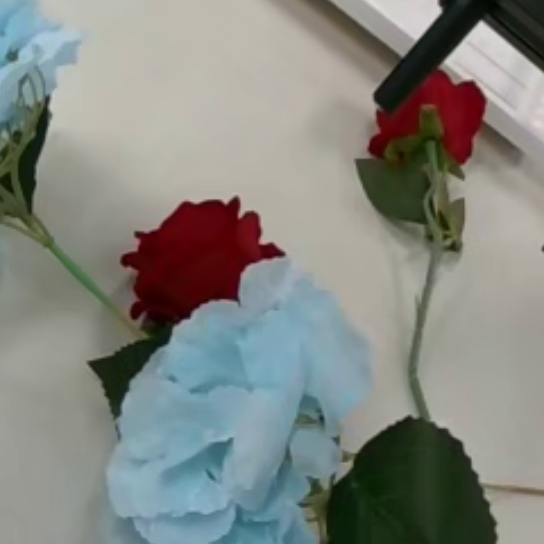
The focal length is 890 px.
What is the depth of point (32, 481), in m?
0.384
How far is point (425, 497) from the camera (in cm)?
37.0
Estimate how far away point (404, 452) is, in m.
0.383
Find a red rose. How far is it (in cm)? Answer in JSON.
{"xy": [191, 257], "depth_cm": 44.2}
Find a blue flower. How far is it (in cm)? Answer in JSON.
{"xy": [214, 463], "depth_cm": 36.5}
